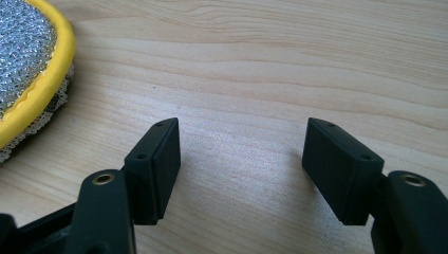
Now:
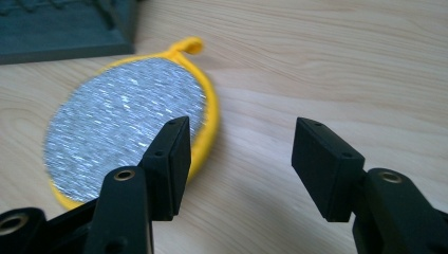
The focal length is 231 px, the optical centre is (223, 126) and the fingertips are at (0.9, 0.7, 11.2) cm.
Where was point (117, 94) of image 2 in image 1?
out of view
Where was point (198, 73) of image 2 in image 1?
[52, 13]
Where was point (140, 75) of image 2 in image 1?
out of view
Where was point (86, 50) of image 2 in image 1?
out of view
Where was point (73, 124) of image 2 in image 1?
out of view
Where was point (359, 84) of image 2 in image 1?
[250, 26]
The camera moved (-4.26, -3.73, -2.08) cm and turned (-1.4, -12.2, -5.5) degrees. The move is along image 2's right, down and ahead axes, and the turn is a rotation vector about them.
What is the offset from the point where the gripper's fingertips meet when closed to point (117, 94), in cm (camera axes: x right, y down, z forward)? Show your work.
In image 1: out of view, so can't triangulate
Depth by eye: about 15.0 cm
Right of the camera = (x - centre x) * depth / focal length = (117 - 223) * 15.0 / 231 = -6.9 cm
Down from the camera = (y - centre y) * depth / focal length = (94 - 126) * 15.0 / 231 = -2.1 cm
Offset = (right, down, depth) - fingertips = (-6.9, -2.1, 15.0) - (0.9, 0.7, 11.2) = (-7.8, -2.8, 3.8) cm
If I closed now, would that point be between the fingertips? no
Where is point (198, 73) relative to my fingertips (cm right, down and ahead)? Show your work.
In image 1: (52, 13)
Lens distortion: small
With the camera's turn undone = (52, 13) rotated by (1.4, 12.2, 5.5) degrees = (127, 7)
Shift in x = 127 - 198 = -71 px
Pixels from centre = 127 - 223 = -96 px
Depth = (focal length * move right - pixels from centre * move ahead) / shift = (231 * (-4.26) - (-96) * (-2.08)) / (-71) = (-984.06 - 199.68) / (-71) = -1183.74 / (-71) = 16.7 cm
Right of the camera = (x - centre x) * depth / focal length = (198 - 223) * 16.7 / 231 = -1.8 cm
Down from the camera = (y - centre y) * depth / focal length = (73 - 126) * 16.7 / 231 = -3.8 cm
Offset = (right, down, depth) - fingertips = (-1.8, -3.8, 16.7) - (0.9, 0.7, 11.2) = (-2.7, -4.5, 5.5) cm
If I closed now, would that point be between the fingertips? no
